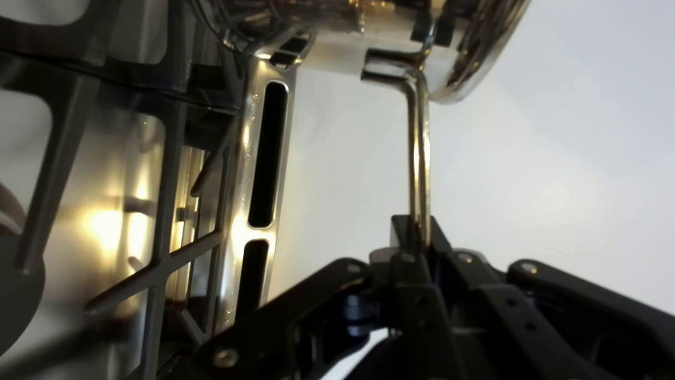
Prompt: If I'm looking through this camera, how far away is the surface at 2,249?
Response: 178 millimeters

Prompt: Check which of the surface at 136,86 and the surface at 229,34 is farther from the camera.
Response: the surface at 136,86

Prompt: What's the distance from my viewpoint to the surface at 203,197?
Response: 338 millimeters

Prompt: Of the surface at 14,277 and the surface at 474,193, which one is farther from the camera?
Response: the surface at 474,193

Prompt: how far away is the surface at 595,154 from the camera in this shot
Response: 396 millimeters

